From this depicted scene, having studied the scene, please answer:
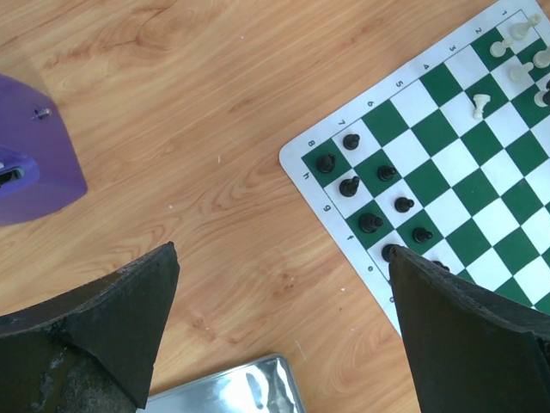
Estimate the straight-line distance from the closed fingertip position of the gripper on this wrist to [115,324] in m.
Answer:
0.071

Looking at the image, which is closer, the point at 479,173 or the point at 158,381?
the point at 158,381

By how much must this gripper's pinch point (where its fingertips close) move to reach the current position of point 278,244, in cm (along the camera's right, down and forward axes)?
(0.1, 1.8, 21.1)

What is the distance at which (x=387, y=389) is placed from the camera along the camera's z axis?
0.356 m

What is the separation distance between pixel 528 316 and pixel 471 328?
1.2 centimetres

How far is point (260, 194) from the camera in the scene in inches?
14.28

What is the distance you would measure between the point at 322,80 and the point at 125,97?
19.4 centimetres

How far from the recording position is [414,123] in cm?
37.6

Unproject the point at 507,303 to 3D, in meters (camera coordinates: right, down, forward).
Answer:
(0.058, 0.024, 0.089)

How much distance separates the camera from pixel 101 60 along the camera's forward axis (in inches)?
14.28

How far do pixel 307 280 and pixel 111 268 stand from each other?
0.604 feet

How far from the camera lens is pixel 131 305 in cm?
10.5

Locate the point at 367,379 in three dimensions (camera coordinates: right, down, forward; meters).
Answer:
(0.090, 0.168, 0.355)

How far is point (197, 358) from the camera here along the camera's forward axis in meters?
0.347

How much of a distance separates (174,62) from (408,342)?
1.110 ft

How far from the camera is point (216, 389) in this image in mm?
341

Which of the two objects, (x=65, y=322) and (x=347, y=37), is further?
(x=347, y=37)

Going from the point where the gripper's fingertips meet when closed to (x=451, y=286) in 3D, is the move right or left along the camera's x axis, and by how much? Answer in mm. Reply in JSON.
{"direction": "right", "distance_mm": 46}

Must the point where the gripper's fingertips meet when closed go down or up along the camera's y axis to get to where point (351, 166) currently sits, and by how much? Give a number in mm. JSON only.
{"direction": "up", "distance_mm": 59}

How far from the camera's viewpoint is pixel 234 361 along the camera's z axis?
349 mm

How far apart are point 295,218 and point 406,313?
0.779 feet

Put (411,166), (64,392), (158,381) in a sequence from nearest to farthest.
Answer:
(64,392), (158,381), (411,166)

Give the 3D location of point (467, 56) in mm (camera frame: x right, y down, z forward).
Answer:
(205, -159, 386)

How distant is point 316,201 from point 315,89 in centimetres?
11.3

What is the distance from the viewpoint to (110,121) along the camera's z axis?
35.9cm

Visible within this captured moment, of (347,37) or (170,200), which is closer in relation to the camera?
(170,200)

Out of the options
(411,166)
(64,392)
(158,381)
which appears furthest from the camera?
(411,166)
